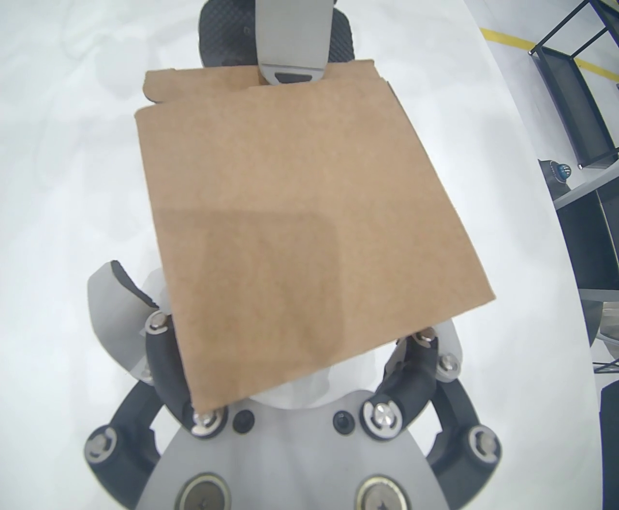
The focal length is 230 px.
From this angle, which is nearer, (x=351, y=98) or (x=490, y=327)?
(x=351, y=98)

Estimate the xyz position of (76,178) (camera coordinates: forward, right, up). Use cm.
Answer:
(12.0, -12.1, 4.4)

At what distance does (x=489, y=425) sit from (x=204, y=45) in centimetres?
25.5

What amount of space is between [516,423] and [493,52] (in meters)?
1.887

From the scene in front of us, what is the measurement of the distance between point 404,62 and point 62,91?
0.258 m

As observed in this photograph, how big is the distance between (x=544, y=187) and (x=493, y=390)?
197 mm

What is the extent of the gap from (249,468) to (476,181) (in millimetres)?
236

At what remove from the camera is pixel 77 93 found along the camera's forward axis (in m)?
0.128

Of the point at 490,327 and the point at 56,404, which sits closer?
the point at 56,404

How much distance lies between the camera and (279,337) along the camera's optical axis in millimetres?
50

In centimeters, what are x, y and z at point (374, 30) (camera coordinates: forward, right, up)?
(19.4, 7.0, 20.6)

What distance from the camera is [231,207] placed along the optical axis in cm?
5.5

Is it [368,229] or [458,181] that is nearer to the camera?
[368,229]

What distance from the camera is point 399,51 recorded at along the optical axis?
0.196 meters

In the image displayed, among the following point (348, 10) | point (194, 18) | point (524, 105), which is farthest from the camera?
point (524, 105)

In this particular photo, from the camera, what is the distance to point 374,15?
0.199 metres

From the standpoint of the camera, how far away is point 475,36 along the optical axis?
0.232 m

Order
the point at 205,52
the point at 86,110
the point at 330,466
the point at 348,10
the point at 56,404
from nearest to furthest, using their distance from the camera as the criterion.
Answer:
the point at 330,466
the point at 205,52
the point at 56,404
the point at 86,110
the point at 348,10

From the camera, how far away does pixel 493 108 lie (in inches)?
8.23

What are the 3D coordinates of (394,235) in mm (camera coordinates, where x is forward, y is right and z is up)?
(60, 26, 6)

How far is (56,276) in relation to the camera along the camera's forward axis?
0.109 meters

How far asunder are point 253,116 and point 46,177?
138 millimetres

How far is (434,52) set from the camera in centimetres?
20.7
